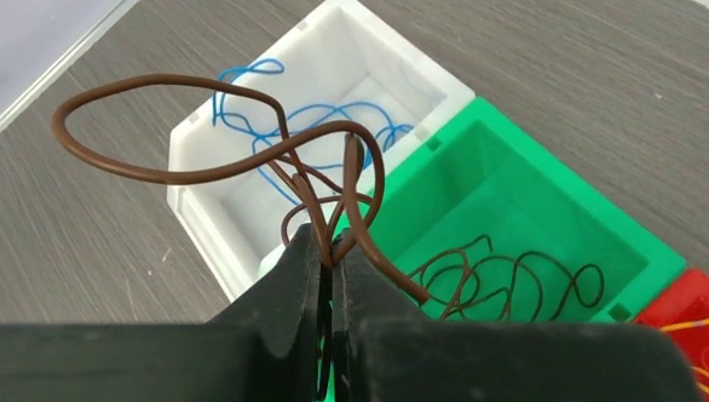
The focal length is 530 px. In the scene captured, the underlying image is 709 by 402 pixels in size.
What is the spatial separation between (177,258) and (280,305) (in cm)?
31.4

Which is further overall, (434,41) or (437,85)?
(434,41)

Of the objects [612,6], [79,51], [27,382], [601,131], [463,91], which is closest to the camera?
[27,382]

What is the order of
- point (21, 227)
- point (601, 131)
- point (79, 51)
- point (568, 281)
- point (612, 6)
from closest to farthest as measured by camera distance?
point (568, 281) < point (601, 131) < point (612, 6) < point (21, 227) < point (79, 51)

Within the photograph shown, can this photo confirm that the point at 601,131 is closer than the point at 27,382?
No

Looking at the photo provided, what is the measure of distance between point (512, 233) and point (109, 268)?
0.292 metres

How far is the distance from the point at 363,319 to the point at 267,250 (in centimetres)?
28.2

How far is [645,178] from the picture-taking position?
309 millimetres

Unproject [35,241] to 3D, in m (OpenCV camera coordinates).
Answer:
(-0.263, 0.033, 0.423)

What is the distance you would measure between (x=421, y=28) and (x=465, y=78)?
0.189ft

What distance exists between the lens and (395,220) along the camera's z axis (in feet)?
0.948

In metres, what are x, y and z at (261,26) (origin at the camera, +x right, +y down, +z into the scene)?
(-0.079, -0.150, 0.439)

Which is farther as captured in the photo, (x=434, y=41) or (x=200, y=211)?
(x=434, y=41)

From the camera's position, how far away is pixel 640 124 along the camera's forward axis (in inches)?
12.64

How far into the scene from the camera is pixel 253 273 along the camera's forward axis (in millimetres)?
318

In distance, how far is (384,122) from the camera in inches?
14.44

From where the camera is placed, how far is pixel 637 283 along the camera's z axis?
22.0 cm

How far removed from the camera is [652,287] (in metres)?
0.217

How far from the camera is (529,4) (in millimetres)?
373

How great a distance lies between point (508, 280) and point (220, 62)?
0.956 ft

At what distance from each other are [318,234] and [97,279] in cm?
32.5

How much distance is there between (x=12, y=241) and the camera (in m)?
0.431

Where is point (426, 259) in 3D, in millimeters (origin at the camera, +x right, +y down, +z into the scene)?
(44, 35, 323)
